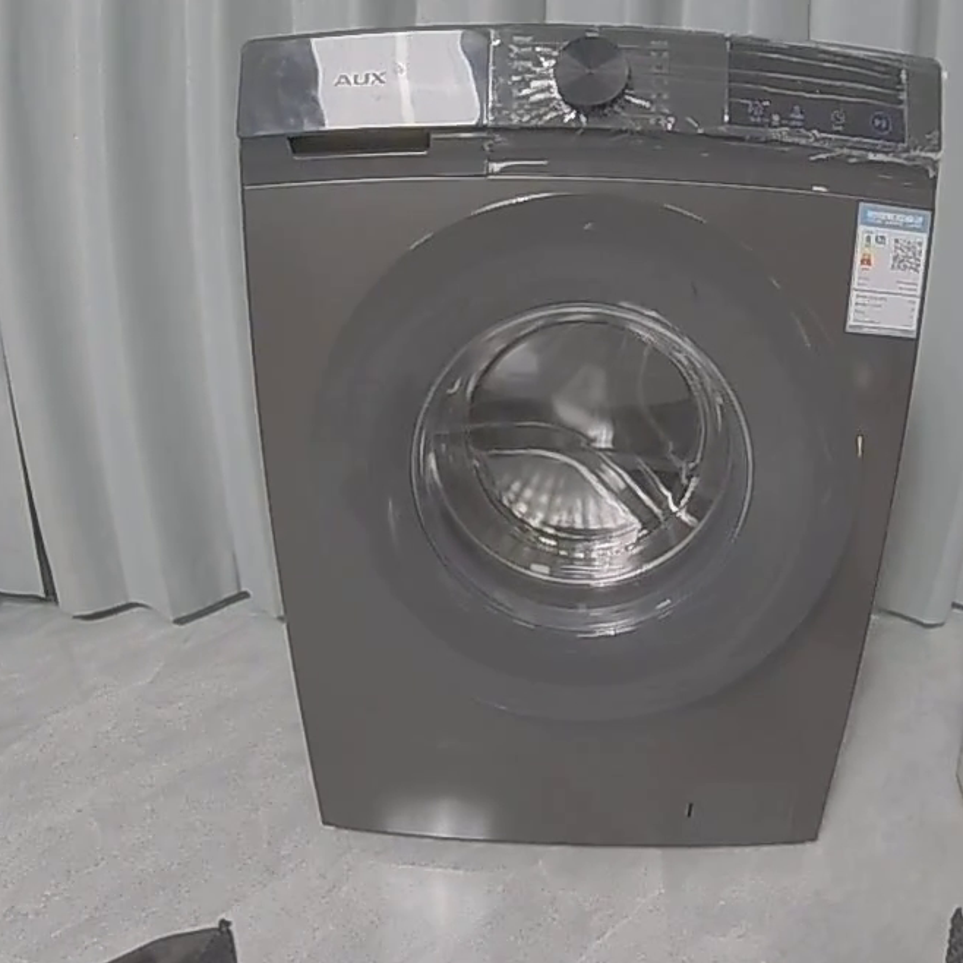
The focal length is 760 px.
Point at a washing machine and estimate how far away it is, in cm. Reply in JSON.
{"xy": [589, 445], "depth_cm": 67.3}
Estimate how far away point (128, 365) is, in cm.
110.5
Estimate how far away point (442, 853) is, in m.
0.850
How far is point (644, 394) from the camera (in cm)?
65.3
